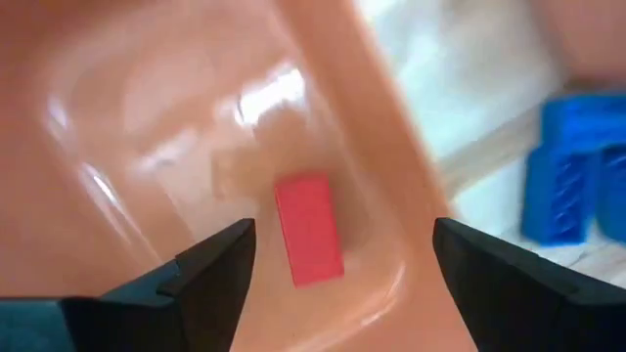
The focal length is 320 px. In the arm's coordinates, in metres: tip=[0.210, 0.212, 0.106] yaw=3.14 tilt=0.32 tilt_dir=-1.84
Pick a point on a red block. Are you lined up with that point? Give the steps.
Red block: pixel (308, 230)
Where the gripper would land: (324, 208)
Gap right in the picture ≈ -0.009 m
Gap up in the picture ≈ -0.012 m
Picture right, in the arm's axes = (cos(yaw), sin(yaw)) = (cos(3.14), sin(3.14)) = (-1.000, 0.002)
Picture up, in the arm's axes = (-sin(yaw), cos(yaw)) = (-0.002, -1.000)
Move = gap right × picture right + gap up × picture up = -0.009 × (-1.000, 0.002) + (-0.012) × (-0.002, -1.000) = (0.009, 0.012) m
Target = tip + move = (0.210, 0.212) + (0.009, 0.012) = (0.219, 0.224) m
Distance to move = √(0.009² + 0.012²) = 0.015 m
Lined up (within 0.02 m)? 0.015 < 0.02, so yes
